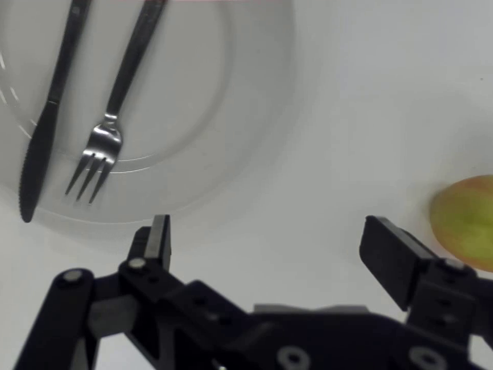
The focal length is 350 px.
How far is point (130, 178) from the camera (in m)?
0.273
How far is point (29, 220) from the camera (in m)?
0.264
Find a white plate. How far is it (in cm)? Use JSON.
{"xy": [210, 91], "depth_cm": 26.5}
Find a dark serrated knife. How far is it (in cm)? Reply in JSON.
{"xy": [39, 149], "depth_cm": 26.1}
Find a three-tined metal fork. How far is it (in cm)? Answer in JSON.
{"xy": [105, 139], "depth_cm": 27.1}
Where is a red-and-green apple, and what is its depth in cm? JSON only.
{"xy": [479, 208], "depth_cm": 23.4}
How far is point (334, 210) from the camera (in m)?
0.289
